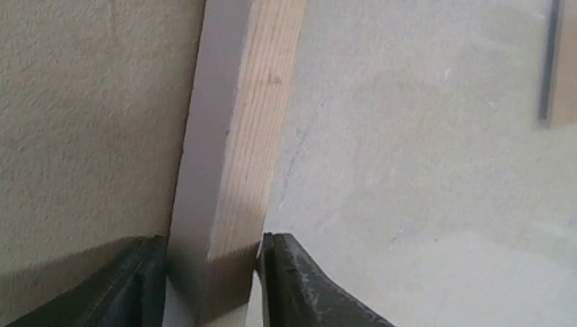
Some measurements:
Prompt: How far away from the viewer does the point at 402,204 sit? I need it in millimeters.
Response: 205 mm

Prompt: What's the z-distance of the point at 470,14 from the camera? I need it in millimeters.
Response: 200 mm

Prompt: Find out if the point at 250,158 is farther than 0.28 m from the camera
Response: No

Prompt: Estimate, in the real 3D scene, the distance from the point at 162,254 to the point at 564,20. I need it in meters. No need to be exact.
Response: 0.18 m

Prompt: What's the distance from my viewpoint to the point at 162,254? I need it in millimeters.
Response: 134 mm

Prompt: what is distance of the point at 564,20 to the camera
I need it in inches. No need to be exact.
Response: 9 in

